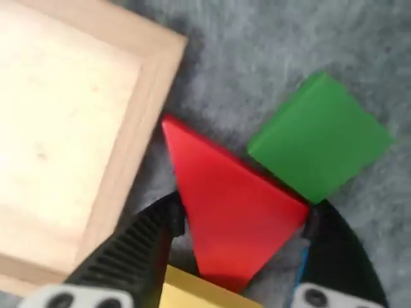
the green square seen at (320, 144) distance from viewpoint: 9.8 cm.
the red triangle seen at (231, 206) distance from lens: 11.0 cm.
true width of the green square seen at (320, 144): 3.5 cm.
